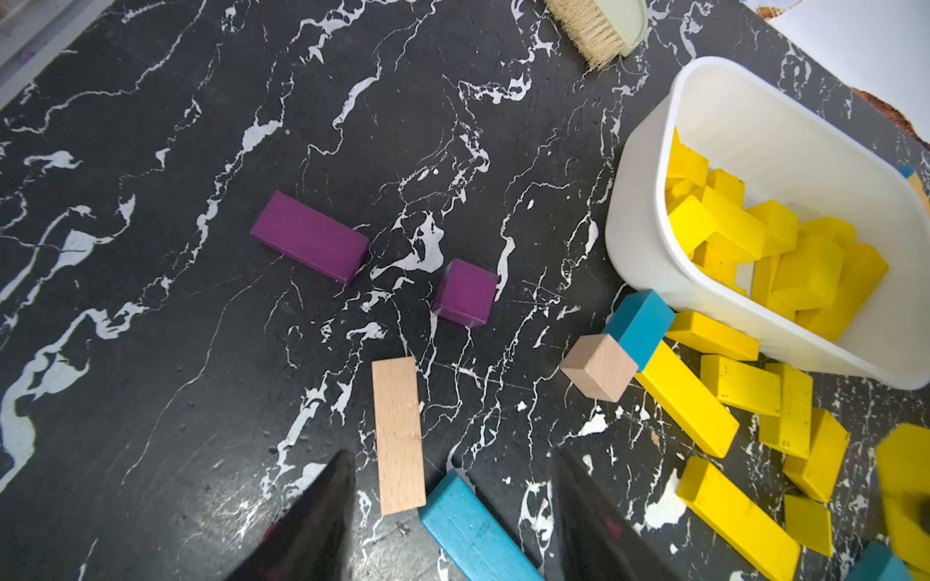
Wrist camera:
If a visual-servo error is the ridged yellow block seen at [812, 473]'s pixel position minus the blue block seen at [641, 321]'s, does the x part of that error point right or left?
right

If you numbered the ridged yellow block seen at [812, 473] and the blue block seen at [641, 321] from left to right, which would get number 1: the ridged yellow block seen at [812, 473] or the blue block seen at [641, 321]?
the blue block

